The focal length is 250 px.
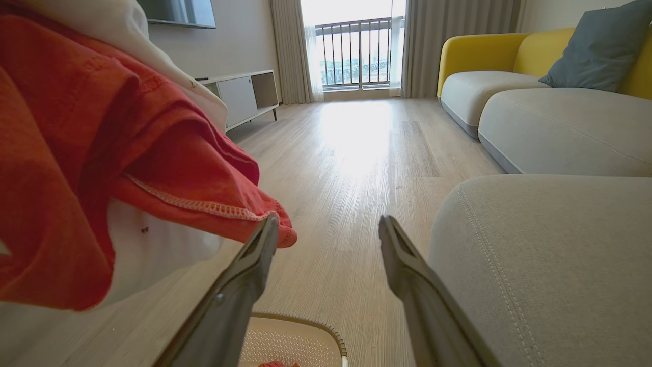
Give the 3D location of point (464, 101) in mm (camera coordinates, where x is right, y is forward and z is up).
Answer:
(979, 1773, 585)

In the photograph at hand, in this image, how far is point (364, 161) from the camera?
153.4 centimetres

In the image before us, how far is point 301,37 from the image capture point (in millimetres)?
3306

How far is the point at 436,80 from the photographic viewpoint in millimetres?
3277

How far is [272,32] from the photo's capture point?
10.921ft

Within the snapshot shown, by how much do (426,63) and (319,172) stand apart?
2.669 metres

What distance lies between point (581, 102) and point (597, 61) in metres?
0.541

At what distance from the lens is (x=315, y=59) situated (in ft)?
11.560

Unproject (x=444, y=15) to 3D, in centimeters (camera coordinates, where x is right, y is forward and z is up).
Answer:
(142.0, 296.4, 201.8)

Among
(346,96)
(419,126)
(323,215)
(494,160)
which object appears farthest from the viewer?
(346,96)

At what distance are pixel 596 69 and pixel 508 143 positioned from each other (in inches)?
24.12

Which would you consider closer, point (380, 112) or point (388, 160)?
point (388, 160)

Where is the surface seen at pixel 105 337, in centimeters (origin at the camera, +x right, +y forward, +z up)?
(-57.4, 64.2, -39.8)

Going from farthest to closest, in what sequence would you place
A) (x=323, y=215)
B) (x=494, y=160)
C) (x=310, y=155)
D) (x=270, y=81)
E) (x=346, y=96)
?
(x=346, y=96) > (x=270, y=81) > (x=310, y=155) > (x=494, y=160) > (x=323, y=215)

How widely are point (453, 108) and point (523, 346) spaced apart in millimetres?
2137

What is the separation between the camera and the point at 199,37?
6.789 ft

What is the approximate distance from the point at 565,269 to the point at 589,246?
5.1 cm

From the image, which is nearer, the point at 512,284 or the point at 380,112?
the point at 512,284

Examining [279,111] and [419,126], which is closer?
[419,126]

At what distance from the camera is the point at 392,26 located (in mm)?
3199

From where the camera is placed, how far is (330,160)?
5.200ft

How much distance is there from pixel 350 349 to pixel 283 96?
3.618 metres

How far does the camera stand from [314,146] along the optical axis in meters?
1.885
